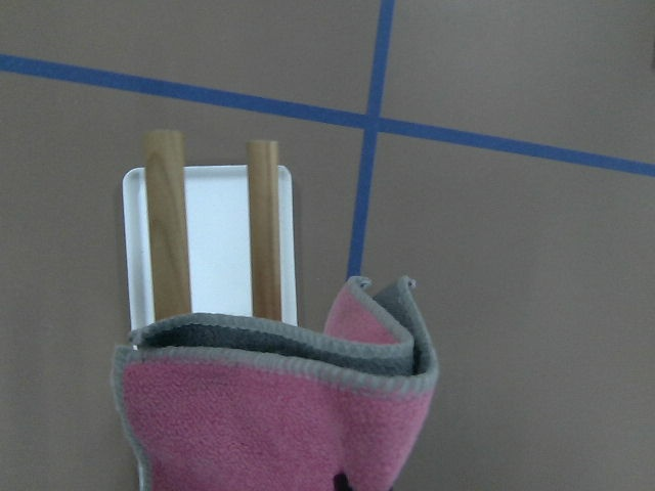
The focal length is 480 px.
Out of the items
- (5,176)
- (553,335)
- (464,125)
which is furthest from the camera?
(553,335)

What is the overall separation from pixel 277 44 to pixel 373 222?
0.153 meters

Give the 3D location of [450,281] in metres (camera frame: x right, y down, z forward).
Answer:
(0.105, 0.029, 0.407)

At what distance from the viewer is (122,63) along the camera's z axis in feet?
1.062

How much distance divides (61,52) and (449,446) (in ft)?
1.395

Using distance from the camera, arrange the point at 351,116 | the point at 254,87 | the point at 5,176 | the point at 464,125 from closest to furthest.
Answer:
the point at 5,176 < the point at 254,87 < the point at 351,116 < the point at 464,125

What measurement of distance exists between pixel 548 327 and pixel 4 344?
0.434 metres

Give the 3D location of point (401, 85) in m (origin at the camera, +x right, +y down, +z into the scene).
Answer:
(0.060, -0.132, 0.385)

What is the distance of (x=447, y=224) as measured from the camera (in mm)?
403

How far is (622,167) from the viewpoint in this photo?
1.482 feet

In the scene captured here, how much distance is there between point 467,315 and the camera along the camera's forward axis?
414 millimetres

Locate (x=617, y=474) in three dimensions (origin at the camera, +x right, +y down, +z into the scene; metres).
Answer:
(0.290, 0.227, 0.474)

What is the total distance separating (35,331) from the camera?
31.4 centimetres

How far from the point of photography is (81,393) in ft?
1.064

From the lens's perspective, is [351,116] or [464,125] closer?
[351,116]

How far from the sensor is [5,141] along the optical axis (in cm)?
30.5

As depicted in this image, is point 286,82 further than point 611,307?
No

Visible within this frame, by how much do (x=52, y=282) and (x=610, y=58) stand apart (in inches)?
19.50

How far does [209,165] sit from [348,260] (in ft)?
0.421

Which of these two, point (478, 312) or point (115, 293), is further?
point (478, 312)

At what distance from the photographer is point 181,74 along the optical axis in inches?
13.20

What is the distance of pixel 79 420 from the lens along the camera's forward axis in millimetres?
325

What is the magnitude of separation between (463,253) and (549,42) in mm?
201
